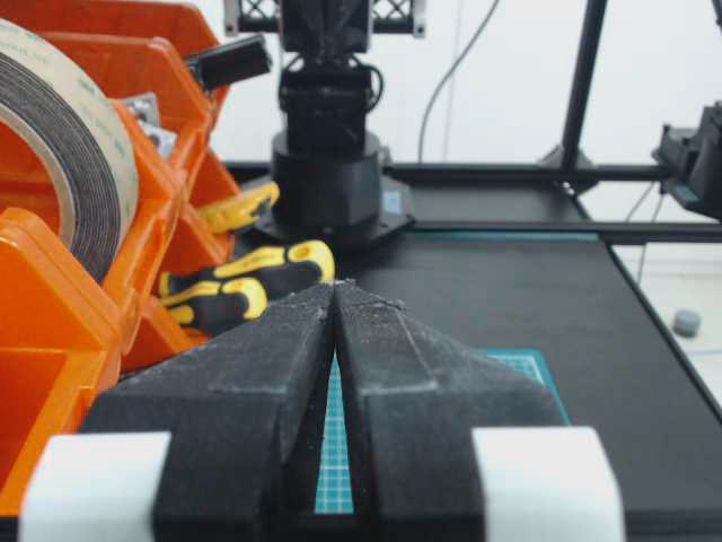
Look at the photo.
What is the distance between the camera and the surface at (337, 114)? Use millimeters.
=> About 730 mm.
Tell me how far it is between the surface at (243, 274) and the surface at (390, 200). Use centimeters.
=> Somewhere around 47.2 cm.
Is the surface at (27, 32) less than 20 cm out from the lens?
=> No
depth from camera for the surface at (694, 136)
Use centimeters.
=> It's about 94.5 cm away.
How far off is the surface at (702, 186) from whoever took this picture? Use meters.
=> The depth is 0.863 m.
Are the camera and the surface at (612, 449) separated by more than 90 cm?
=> No
